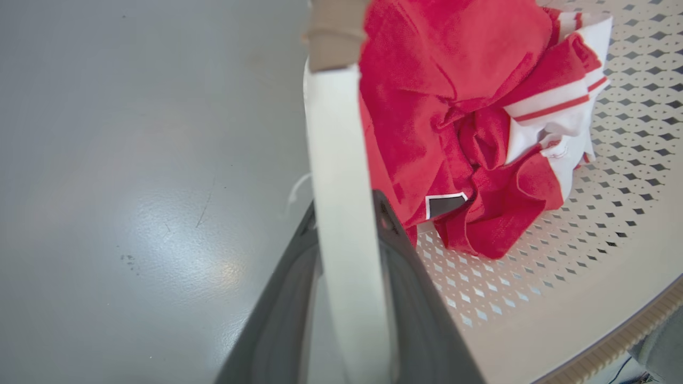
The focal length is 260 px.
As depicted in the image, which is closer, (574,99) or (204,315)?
(574,99)

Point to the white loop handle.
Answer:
(336,160)

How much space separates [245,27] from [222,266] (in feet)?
0.576

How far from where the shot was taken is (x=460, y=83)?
11.6 cm

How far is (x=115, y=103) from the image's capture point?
0.488ft

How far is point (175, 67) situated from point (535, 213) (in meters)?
0.255

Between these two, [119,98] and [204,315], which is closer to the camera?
[119,98]

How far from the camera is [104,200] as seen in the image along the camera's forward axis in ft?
0.539

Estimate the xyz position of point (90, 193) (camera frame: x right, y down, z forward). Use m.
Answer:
(-0.159, 0.006, 0.160)

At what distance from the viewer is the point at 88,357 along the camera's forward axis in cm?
19.7

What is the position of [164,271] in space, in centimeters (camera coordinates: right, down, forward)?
(-13.3, 6.7, 19.5)

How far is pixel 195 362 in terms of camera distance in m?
0.234

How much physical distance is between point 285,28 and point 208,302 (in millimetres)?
220

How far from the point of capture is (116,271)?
0.182 meters

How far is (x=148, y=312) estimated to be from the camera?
201 mm

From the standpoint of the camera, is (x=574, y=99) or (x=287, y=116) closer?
(x=574, y=99)

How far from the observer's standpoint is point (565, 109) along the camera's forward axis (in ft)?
0.457

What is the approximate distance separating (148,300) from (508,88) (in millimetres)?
284
